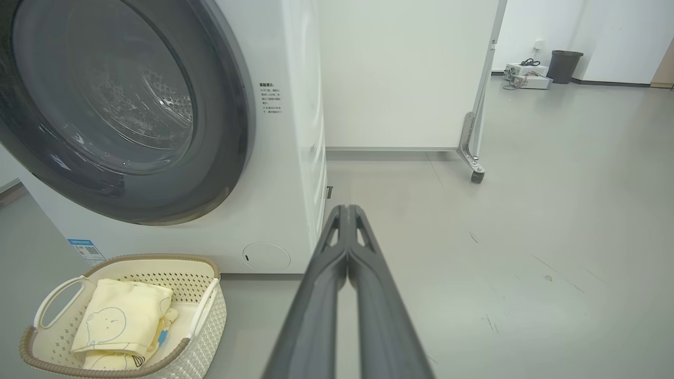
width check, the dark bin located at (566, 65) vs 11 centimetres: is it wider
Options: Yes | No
Yes

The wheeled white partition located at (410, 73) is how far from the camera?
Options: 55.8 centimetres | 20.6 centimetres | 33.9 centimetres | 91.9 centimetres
91.9 centimetres

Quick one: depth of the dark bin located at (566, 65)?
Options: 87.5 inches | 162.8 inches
87.5 inches

